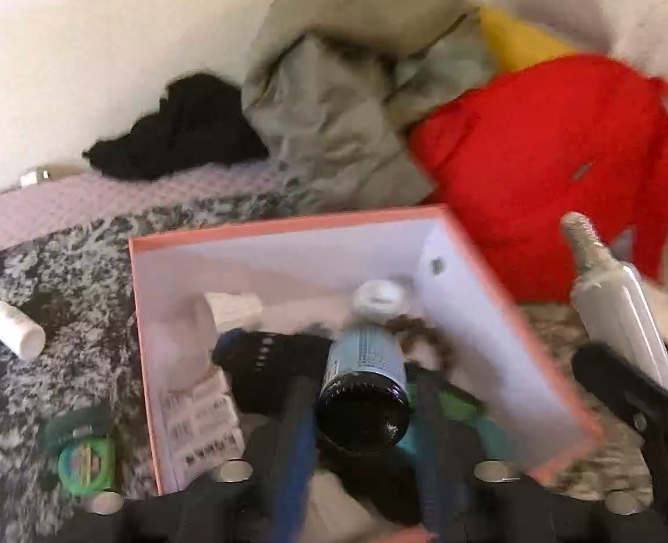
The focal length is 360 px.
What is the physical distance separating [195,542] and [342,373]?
0.213ft

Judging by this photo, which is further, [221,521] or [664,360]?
[664,360]

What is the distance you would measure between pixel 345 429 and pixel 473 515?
0.049 m

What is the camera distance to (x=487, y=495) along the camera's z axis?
0.066 m

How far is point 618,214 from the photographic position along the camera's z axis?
0.408 metres

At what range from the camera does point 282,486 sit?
0.245 feet

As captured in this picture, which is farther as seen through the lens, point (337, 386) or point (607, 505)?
point (337, 386)

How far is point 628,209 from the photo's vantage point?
40.0cm

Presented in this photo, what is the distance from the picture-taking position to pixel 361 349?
0.387 ft

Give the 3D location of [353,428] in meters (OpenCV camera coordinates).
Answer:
(0.005, 0.047, 0.103)

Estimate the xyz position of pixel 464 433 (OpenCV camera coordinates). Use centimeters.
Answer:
(3.5, 4.4, 8.9)

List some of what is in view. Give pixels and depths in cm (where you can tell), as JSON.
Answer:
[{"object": "white vial", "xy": [15, 329]}, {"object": "green tape measure", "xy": [86, 453]}, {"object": "dark dropper bottle", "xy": [366, 376], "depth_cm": 10.5}, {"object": "red backpack", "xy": [548, 162]}, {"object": "grey jacket", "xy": [347, 115]}, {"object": "pink box", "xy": [507, 311]}]

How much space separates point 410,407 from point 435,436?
15mm

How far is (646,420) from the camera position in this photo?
0.321 feet

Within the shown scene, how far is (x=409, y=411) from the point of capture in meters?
0.102

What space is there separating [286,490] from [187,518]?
2.4 cm

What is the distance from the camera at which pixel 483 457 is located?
0.262ft
